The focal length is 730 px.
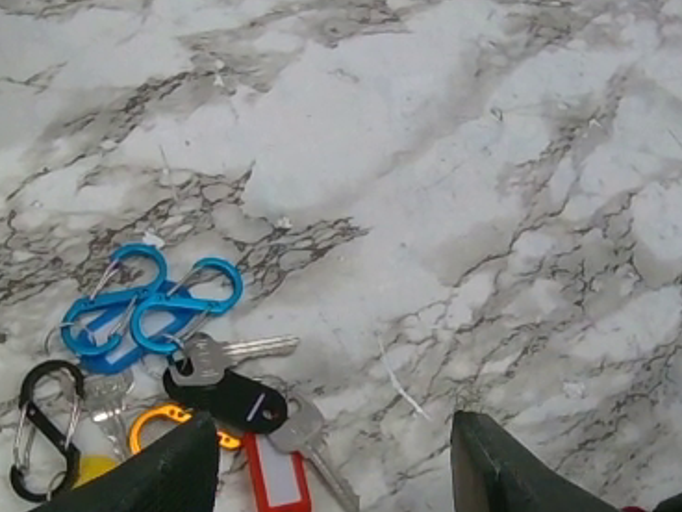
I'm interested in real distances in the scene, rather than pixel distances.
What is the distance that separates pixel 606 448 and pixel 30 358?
0.784 feet

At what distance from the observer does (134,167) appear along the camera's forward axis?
1.022 ft

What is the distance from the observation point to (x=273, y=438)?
0.885ft

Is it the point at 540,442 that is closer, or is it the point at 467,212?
the point at 540,442

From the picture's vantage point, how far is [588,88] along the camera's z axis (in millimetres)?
401

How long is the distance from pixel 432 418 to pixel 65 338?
146mm

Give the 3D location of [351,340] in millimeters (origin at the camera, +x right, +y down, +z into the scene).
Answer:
(4, 35, 301)

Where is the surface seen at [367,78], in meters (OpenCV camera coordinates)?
(0.013, -0.085, 0.364)

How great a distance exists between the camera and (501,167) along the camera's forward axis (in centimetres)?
36.1

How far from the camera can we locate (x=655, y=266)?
35.9 centimetres

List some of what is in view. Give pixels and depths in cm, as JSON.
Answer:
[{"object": "black tag", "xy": [225, 397], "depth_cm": 26.9}, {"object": "black clip", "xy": [50, 425], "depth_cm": 25.5}, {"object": "red tag", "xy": [275, 485], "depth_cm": 26.3}]

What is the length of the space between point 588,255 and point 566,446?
0.321 feet

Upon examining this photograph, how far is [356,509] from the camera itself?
10.63 inches

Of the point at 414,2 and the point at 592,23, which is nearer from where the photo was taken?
the point at 414,2

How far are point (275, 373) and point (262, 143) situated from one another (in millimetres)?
107

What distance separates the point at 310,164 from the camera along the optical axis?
0.334 metres

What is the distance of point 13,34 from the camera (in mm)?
326
